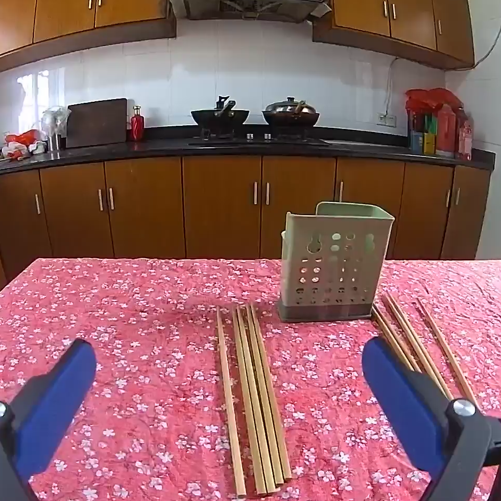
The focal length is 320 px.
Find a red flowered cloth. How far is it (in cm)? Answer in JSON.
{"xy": [138, 488], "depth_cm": 19.0}
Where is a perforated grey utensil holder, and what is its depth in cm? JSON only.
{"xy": [332, 250], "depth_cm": 36.9}
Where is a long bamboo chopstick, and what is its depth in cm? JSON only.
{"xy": [236, 327], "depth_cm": 39.1}
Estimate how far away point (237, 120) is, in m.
1.613
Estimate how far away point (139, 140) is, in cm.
185.9
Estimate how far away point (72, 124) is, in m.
1.796
